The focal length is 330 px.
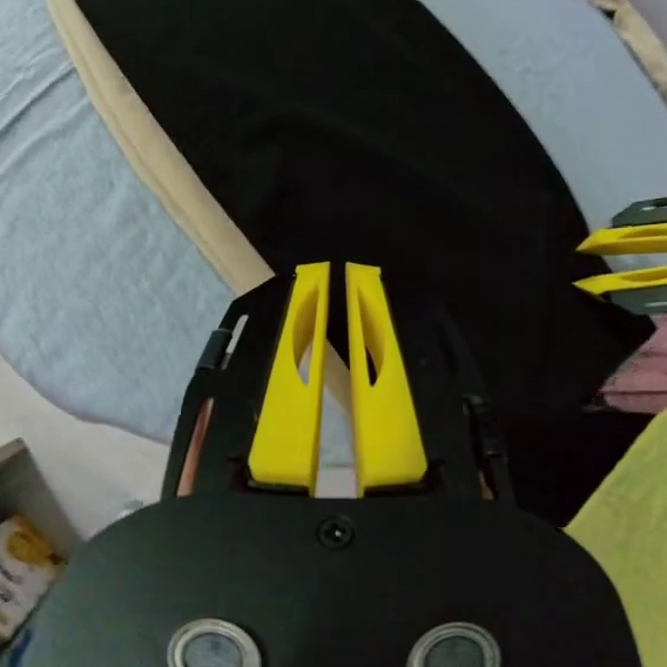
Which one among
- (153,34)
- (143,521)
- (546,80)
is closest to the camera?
(143,521)

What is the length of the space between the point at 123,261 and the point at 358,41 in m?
0.266

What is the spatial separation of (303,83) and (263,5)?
0.105 meters

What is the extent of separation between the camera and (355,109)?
216 mm

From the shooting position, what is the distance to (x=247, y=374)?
3.32 inches

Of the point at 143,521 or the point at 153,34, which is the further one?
the point at 153,34

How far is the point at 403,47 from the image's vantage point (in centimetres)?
22.1

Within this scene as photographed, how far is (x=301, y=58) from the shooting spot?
0.206 m

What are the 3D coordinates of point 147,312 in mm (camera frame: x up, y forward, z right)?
(10, 208, -128)

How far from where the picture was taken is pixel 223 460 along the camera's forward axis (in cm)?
6.8

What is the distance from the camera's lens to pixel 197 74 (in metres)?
0.192

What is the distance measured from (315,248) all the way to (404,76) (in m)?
0.176

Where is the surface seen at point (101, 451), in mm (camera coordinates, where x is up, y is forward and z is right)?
(-476, 1044, -859)

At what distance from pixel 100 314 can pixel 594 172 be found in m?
0.502

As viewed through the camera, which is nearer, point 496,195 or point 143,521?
point 143,521

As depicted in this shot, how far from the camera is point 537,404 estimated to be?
0.833 feet

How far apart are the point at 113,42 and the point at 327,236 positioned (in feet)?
0.872

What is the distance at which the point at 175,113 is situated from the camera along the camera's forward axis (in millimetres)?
192

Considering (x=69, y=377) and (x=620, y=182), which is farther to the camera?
(x=620, y=182)

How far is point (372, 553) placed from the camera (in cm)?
5.0

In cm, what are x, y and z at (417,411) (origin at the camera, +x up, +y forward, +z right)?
(-1.9, 7.7, 2.0)

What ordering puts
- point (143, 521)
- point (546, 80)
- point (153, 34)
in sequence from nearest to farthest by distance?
point (143, 521)
point (153, 34)
point (546, 80)

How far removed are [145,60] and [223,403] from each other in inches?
11.28
